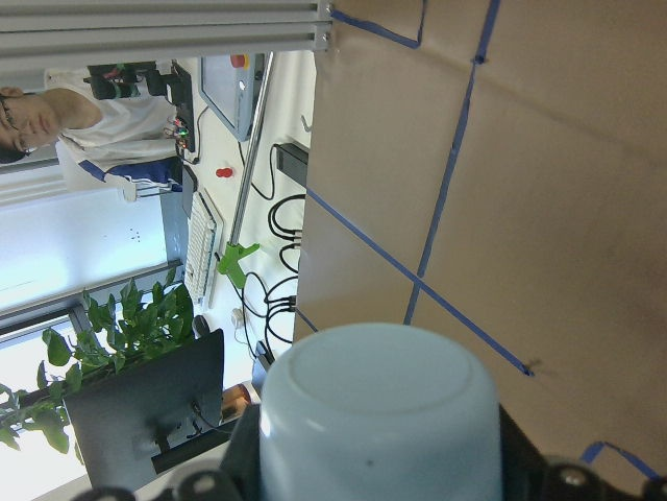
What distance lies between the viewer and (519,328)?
47.7 centimetres

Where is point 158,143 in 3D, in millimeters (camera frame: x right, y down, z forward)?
(-545, -330, 1496)

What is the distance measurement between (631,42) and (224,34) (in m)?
0.357

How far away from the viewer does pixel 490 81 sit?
0.427 meters

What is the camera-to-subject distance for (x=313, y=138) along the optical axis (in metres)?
0.664

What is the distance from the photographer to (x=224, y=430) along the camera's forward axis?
113.9 cm

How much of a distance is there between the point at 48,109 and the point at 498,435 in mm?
1482

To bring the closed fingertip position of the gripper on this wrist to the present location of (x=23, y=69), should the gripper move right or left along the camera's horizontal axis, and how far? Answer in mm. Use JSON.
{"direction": "left", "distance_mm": 272}

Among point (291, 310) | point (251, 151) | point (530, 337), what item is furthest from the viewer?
point (291, 310)

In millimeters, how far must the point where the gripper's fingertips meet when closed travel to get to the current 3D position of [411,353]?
48

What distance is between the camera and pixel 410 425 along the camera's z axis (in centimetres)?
10.0

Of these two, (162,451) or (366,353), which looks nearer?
(366,353)

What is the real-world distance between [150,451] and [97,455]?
13.3 cm

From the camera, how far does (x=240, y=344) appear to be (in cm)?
135.7

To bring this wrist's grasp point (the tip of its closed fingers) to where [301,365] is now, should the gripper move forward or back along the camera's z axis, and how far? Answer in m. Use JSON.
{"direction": "back", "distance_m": 0.041}

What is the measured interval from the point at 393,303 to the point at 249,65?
48.6 cm

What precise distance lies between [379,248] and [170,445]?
0.820 metres

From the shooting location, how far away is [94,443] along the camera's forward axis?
95.5 centimetres

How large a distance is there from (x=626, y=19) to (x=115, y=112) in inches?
54.02

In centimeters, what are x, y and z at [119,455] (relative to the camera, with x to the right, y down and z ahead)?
(-46.1, 43.6, 102.9)

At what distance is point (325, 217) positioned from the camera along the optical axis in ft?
2.298

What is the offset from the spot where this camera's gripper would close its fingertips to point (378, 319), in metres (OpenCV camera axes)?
(0.048, 0.038, 0.507)

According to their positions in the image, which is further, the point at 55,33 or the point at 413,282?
the point at 413,282

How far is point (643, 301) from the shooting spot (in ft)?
1.227

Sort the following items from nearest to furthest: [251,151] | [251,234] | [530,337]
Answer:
[530,337], [251,151], [251,234]

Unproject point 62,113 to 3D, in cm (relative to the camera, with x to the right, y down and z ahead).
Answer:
(-75.7, -37.9, 133.6)

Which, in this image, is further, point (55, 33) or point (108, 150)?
point (108, 150)
